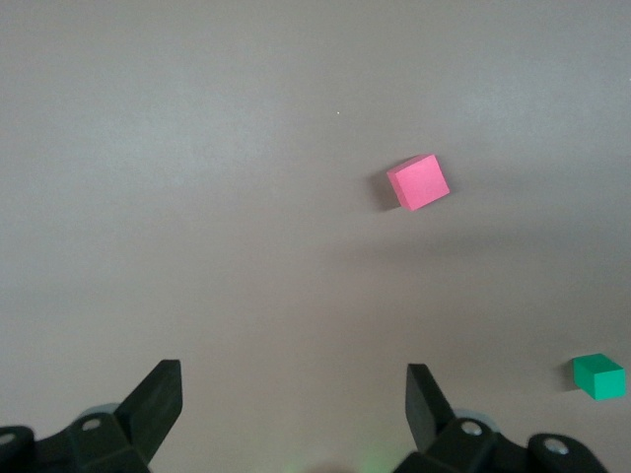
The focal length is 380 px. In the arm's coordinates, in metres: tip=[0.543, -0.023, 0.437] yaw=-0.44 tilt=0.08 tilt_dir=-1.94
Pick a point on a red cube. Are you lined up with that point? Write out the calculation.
Red cube: at (419, 181)
Going straight down, the gripper lands at: (310, 232)
Error right in the picture ≈ 0.153 m
Error up in the picture ≈ 0.078 m
Picture right, in the arm's axes = (cos(yaw), sin(yaw)) = (cos(-0.44), sin(-0.44)) = (0.905, -0.426)
Picture up, in the arm's axes = (-sin(yaw), cos(yaw)) = (0.426, 0.905)
Move = error right · picture right + error up · picture up = 0.153 · (0.905, -0.426) + 0.078 · (0.426, 0.905) = (0.172, 0.005) m
Target = tip + move = (0.543, -0.023) + (0.172, 0.005) = (0.715, -0.018) m
Distance to move = √(0.172² + 0.005²) = 0.172 m
Lined up (within 0.02 m)? 0.172 ≥ 0.02, so no
